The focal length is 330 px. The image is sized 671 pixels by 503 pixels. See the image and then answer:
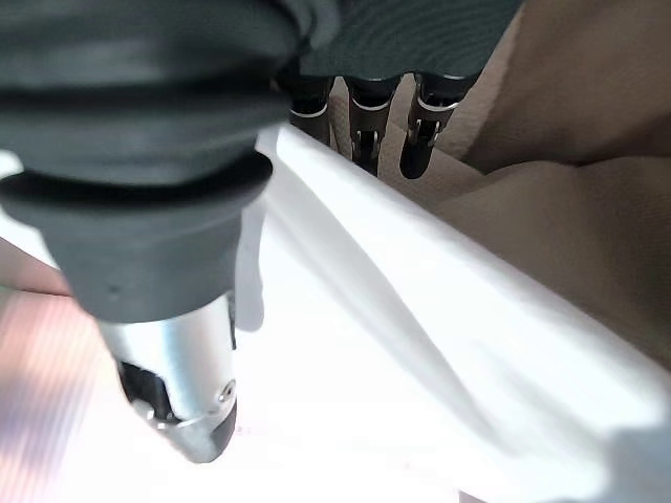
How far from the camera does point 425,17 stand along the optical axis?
0.066 metres

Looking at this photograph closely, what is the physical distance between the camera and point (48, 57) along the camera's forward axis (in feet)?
0.136

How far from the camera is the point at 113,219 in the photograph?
0.168 feet

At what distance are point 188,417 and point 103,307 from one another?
3.6 centimetres

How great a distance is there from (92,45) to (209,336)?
0.181ft

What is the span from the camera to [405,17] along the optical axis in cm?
6.6

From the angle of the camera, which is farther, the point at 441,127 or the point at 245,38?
the point at 441,127

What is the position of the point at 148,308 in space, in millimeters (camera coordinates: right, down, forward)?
(-33, 8, 65)

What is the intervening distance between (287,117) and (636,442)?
116 mm

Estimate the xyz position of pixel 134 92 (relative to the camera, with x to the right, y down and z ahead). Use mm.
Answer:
(-25, -24, 45)

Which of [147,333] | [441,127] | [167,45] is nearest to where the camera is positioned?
[167,45]

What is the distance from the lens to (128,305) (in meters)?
0.063

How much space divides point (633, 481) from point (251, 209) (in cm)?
12.8

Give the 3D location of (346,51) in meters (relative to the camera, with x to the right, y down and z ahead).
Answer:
(0.006, -0.046, 0.071)

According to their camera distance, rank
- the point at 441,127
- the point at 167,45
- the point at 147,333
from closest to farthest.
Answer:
the point at 167,45, the point at 147,333, the point at 441,127

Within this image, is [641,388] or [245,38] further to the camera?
[641,388]

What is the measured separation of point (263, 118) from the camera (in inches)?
2.25

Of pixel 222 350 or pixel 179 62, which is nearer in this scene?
pixel 179 62

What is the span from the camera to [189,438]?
85mm

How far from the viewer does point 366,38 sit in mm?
69

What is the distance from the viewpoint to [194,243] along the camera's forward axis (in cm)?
6.1

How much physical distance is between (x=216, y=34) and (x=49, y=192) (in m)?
0.034

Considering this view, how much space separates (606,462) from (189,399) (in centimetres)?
11.3
